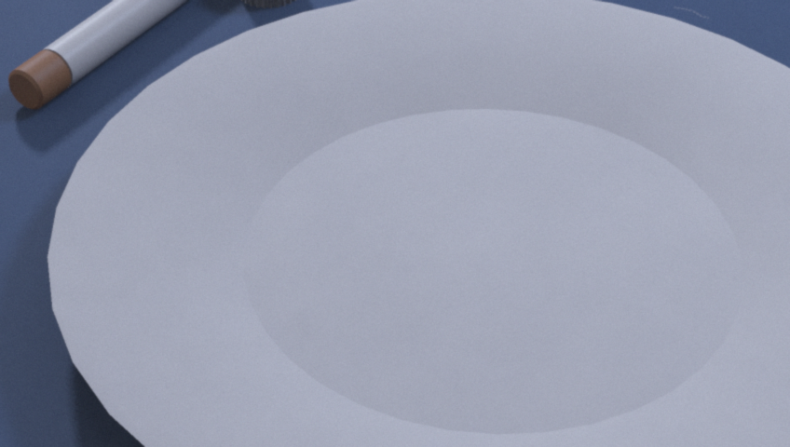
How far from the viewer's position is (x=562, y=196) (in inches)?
17.63

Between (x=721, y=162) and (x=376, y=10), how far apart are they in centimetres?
12.5

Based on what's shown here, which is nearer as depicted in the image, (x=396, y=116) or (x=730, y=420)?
(x=730, y=420)

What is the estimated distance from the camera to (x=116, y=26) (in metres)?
0.51

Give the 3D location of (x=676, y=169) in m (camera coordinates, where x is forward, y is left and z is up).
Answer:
(0.458, -0.084, 0.016)

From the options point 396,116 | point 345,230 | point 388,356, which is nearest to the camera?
point 388,356

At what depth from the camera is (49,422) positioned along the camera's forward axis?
0.38 metres

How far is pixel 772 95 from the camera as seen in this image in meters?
0.47

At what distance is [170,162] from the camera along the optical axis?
447 millimetres

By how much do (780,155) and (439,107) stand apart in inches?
4.12

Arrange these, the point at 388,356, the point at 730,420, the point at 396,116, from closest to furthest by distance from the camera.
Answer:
the point at 730,420, the point at 388,356, the point at 396,116

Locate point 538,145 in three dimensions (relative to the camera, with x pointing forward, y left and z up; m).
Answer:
(0.467, -0.044, 0.024)

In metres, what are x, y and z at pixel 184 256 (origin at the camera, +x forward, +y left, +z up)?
(0.419, 0.057, -0.009)

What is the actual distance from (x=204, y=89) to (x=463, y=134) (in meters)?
0.08

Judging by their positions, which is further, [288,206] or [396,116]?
[396,116]

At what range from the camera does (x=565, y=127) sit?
47.5 centimetres

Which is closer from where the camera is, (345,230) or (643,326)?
(643,326)

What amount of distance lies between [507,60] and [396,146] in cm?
5.2

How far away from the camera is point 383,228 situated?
0.44 metres

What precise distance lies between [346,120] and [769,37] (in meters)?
0.15

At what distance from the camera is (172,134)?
0.46 meters

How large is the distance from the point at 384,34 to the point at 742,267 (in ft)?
0.47

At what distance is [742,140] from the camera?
18.06 inches
